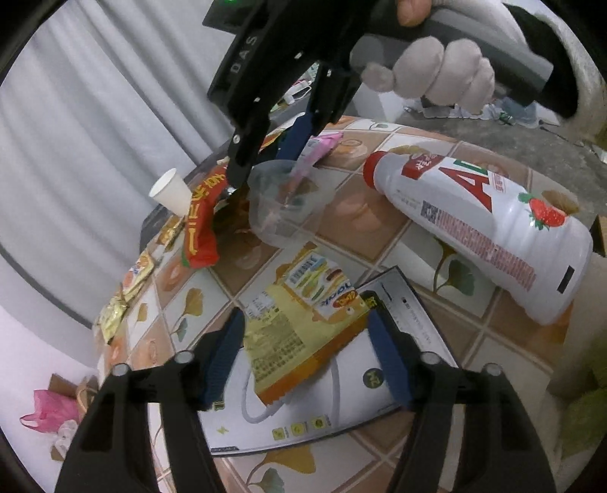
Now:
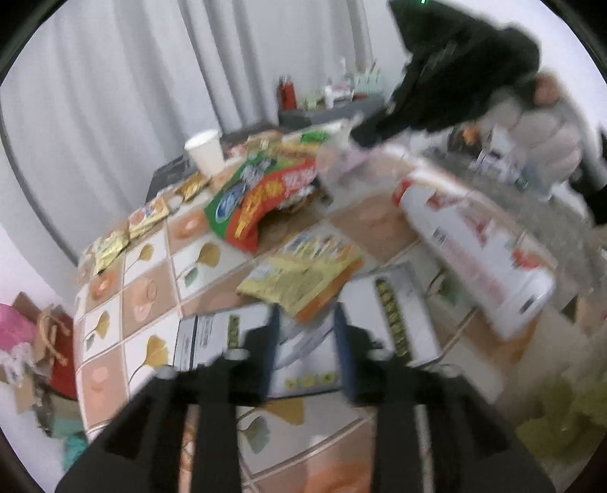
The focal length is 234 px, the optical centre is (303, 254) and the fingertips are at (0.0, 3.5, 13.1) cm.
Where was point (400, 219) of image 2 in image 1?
[382, 201]
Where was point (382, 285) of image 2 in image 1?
[373, 298]
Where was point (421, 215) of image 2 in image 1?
[401, 190]
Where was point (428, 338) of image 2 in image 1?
[442, 347]
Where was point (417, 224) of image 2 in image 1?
[400, 202]
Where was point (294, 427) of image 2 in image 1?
[306, 476]
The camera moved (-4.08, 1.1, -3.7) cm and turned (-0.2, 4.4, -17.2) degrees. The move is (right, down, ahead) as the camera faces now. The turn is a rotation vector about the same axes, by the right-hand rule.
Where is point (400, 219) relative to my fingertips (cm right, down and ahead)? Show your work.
Match in image 1: (382, 201)
Lens distortion: too large to triangulate
Depth ~ 25.5 cm
Right of the camera ~ 11.4 cm
Down from the camera ~ -4.2 cm
From the fingertips = (right, down, depth) - fingertips = (11.4, -4.2, 25.5) - (0.0, 3.5, 13.1) = (11.4, -7.7, 12.4) cm
Between the fingers? no
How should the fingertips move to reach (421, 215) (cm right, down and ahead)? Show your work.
Match in image 1: (401, 190)
Lens distortion: too large to triangulate
Depth ~ 19.9 cm
Right of the camera ~ 11.2 cm
Down from the camera ~ -3.7 cm
From the fingertips = (right, down, depth) - fingertips = (11.2, -3.7, 19.9) - (0.0, 3.5, 13.1) = (11.2, -7.2, 6.8) cm
Between the fingers? no
